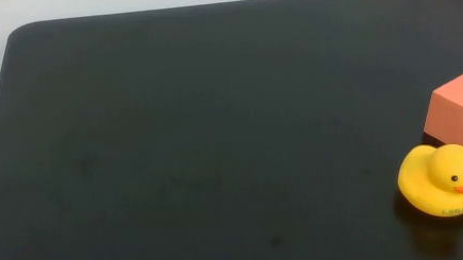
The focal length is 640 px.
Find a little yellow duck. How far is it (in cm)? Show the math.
Pixel: (436, 177)
Opposite edges: (438, 148), (438, 215)
Apparent span = 215 - 148 = 67 px
Actual span ~ 4.4 cm
Distance = focal length * actual span / apparent span = 640 * 4.4 / 67 = 42.0 cm
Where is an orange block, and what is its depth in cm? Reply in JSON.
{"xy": [460, 117], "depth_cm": 45.5}
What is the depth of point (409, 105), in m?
0.510
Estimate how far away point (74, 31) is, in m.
0.646
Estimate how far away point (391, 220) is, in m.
0.418
